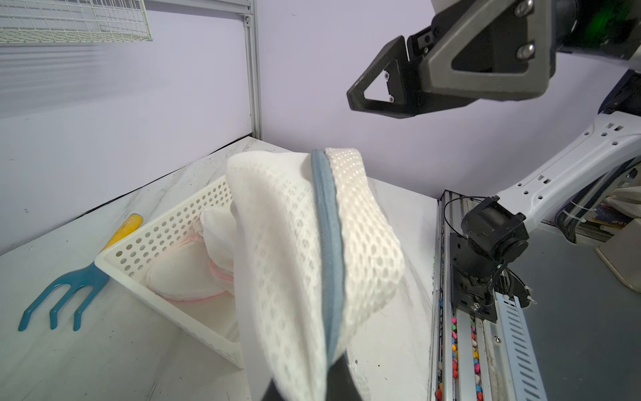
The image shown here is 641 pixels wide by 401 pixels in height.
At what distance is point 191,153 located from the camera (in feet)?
2.241

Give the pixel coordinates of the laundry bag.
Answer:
[295,242]

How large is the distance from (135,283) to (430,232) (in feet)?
1.921

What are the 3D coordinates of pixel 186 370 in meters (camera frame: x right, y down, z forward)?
(-0.169, 0.213, 0.296)

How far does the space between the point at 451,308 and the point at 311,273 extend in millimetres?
457

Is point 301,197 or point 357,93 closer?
point 301,197

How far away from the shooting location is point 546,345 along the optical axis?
37.2 cm

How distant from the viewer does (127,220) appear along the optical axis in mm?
452

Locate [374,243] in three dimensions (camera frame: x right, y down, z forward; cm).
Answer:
(1.9, 1.4, 7.2)

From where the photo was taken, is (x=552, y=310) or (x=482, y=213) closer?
(x=482, y=213)

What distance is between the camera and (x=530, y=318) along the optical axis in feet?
1.333

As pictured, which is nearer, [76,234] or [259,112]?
[76,234]

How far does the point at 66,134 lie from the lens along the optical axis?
1.386ft

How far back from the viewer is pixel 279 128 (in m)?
0.887

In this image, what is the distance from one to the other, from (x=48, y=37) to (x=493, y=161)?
958 mm

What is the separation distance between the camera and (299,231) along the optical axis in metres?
0.067

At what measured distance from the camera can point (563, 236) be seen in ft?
1.955

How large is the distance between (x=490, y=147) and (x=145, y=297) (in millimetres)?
810
